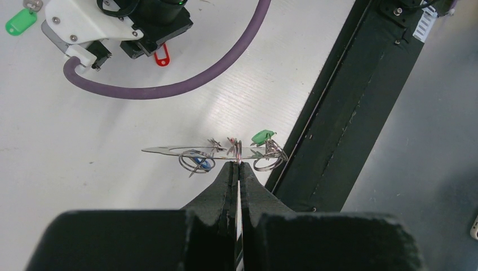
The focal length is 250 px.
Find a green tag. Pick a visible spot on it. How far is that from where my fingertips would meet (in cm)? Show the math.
Where the fingertips would meet: at (239, 167), depth ≈ 14.9 cm
Green tag: at (264, 135), depth ≈ 42.3 cm
Forward = object depth − fingertip depth = 42.3 − 14.9 = 27.4 cm
Right of the fingertips ≈ 4.0 cm
Down from the fingertips ≈ -2.2 cm
Distance = √(forward² + right² + down²) = √(27.4² + 4.0² + (-2.2)²) = 27.8 cm
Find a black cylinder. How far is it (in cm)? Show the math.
Pixel: (158, 11)
Edges: (135, 12), (178, 12)
Size in pixels = 178 − 135 = 43 px
True size ≈ 4.5 cm
Depth = focal length × true size / size in pixels = 250 × 4.5 / 43 = 26.2 cm
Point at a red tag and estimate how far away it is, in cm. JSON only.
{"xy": [163, 62], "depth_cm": 39.7}
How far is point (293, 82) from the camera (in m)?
0.429
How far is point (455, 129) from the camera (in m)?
0.483
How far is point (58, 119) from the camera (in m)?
0.377
